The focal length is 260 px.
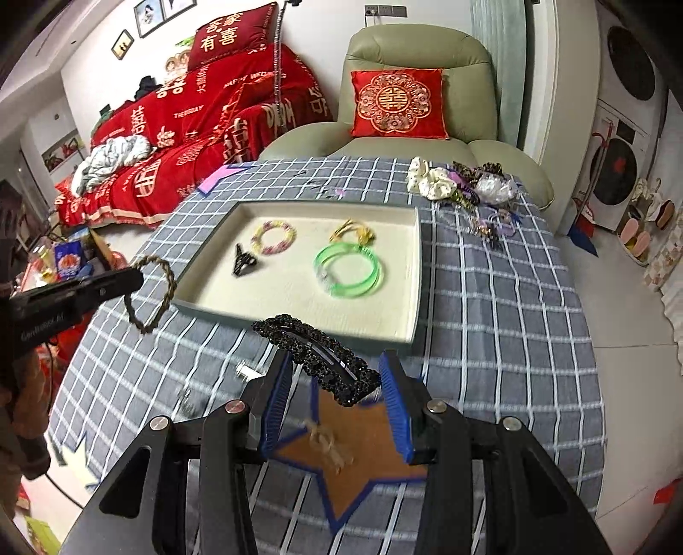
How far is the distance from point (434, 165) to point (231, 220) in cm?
42.6

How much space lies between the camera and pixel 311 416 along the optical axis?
21.4cm

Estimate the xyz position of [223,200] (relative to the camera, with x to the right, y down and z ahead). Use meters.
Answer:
(-0.227, -0.187, 0.482)

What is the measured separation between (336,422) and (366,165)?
0.487m

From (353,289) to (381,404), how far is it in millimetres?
131

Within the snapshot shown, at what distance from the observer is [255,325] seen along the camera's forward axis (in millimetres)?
139

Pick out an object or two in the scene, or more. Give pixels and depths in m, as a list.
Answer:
- beige hair clip (328, 443): 0.196 m
- long black beaded hair clip (315, 354): 0.127 m
- tray (299, 295): 0.299 m

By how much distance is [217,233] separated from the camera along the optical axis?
36.3cm

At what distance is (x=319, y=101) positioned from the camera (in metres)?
1.280

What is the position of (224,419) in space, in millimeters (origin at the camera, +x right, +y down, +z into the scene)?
(-32, 38, 66)

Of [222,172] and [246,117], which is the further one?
[246,117]

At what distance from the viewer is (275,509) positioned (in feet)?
0.526

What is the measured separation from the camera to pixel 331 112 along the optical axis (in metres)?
1.456

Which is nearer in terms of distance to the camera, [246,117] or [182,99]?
[246,117]

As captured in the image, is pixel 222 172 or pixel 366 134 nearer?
pixel 222 172

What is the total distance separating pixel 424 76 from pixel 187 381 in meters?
1.270

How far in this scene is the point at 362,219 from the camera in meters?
0.371

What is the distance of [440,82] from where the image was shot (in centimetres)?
79.1
